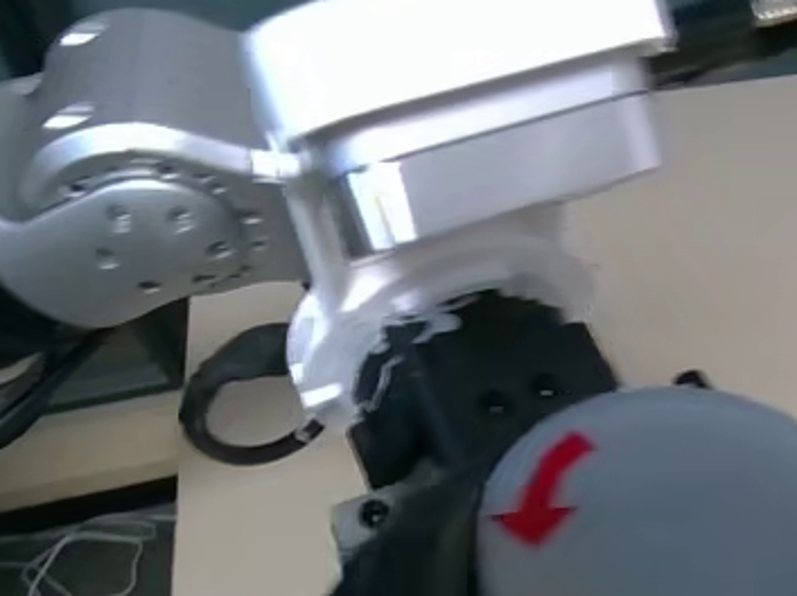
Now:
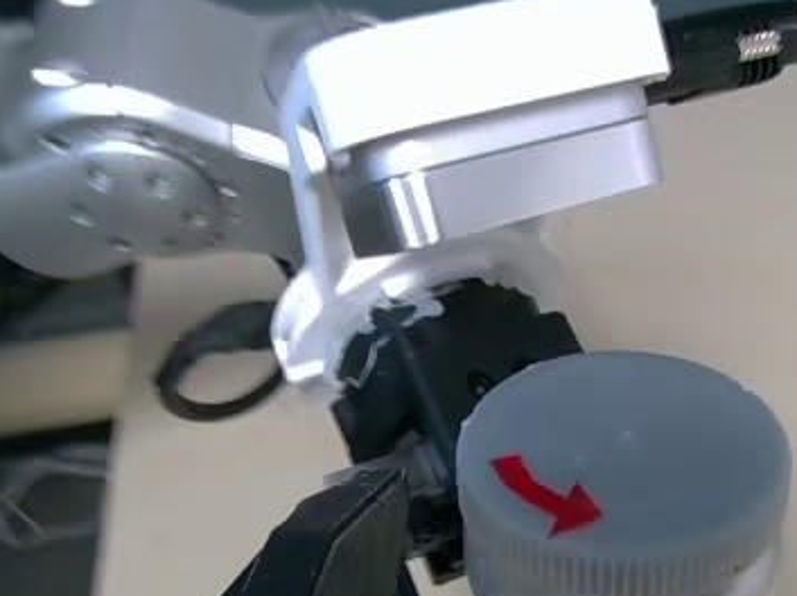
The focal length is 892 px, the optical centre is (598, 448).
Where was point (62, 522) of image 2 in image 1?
[93, 588]
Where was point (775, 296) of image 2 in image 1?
out of view
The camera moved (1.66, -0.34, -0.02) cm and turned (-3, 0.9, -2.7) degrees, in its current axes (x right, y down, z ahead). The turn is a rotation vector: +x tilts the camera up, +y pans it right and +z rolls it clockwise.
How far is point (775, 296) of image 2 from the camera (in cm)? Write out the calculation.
In image 1: out of view, so can't triangulate
Estimated depth ≈ 47.0 cm
